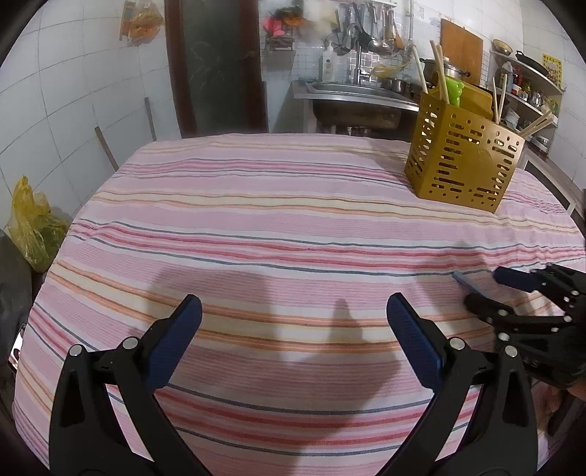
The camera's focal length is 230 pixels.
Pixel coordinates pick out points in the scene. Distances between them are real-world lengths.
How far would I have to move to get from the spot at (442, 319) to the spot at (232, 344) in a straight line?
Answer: 15.8 centimetres
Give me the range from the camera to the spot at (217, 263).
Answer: 18.1 centimetres
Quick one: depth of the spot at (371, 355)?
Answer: 12.8 centimetres
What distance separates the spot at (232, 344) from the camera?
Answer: 13.3 centimetres
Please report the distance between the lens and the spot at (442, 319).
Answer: 14.0 centimetres
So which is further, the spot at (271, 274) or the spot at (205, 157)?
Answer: the spot at (205, 157)
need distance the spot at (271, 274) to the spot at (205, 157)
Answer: 24.0 centimetres
